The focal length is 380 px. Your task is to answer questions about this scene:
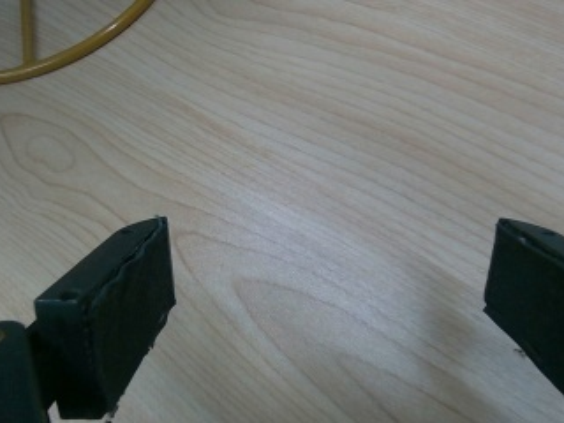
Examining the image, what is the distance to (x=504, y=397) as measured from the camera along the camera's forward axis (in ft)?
0.346

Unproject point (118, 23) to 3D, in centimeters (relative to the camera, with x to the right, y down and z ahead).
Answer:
(-7.3, -8.5, 17.4)

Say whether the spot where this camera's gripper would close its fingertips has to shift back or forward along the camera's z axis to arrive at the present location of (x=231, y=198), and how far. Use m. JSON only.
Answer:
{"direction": "forward", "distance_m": 0.026}

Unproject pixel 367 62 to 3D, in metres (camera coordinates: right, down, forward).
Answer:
(0.035, -0.061, 0.156)

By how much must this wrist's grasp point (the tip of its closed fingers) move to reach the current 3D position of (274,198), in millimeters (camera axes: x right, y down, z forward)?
(-16, -11, 24)

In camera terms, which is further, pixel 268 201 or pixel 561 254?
pixel 268 201

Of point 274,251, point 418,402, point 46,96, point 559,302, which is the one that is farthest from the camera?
point 46,96

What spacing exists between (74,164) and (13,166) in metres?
0.025

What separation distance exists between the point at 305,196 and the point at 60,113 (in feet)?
0.356

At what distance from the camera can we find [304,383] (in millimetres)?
112

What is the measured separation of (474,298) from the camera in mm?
117

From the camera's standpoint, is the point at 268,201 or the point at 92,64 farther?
the point at 92,64

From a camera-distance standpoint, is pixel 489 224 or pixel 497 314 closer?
pixel 497 314

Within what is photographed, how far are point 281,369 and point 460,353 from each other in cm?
5.3

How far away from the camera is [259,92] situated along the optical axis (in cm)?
15.5

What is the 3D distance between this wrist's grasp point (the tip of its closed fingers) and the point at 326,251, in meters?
0.017

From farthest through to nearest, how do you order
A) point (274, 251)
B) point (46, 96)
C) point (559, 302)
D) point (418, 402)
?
point (46, 96), point (274, 251), point (418, 402), point (559, 302)

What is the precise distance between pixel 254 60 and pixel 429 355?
13.0 cm

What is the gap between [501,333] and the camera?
4.41 inches

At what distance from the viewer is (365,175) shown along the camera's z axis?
0.448 feet

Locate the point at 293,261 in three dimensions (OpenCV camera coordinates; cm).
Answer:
(0.4, 1.7, 12.7)

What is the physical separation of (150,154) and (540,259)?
129 millimetres

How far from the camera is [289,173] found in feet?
0.458

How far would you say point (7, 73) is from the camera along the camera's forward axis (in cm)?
16.9

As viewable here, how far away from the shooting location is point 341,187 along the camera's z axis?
0.445ft

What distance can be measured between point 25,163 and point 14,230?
0.028 metres

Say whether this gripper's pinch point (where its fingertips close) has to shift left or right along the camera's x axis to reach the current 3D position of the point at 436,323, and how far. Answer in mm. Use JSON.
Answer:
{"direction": "right", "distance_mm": 34}
